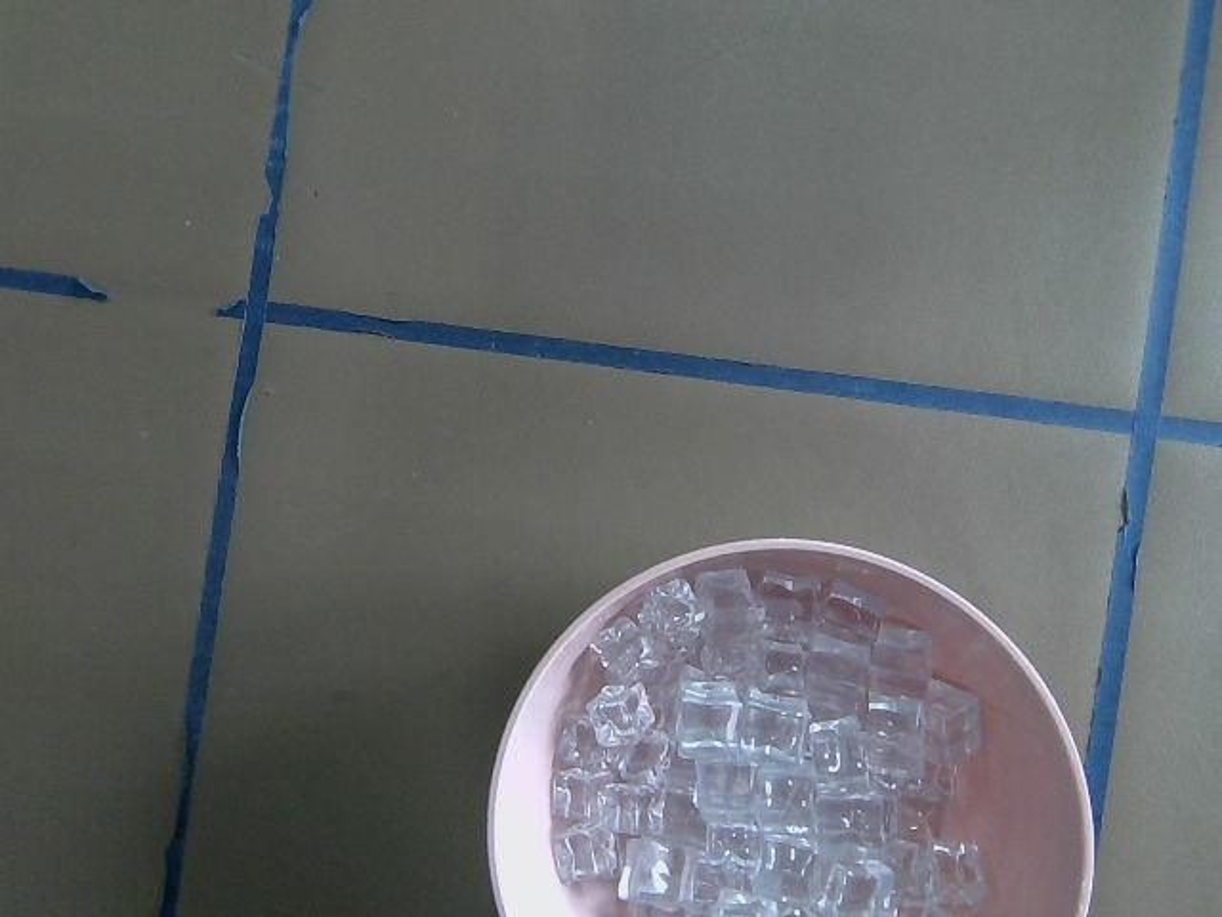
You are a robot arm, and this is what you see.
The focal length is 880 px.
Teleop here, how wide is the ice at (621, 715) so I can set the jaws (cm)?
2.3 centimeters wide.
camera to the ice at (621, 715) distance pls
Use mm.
The camera is 346 millimeters from the ice at (621, 715).
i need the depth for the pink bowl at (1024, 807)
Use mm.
319 millimeters from the camera.
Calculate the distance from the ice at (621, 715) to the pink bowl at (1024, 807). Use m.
Best guess: 0.150 meters.
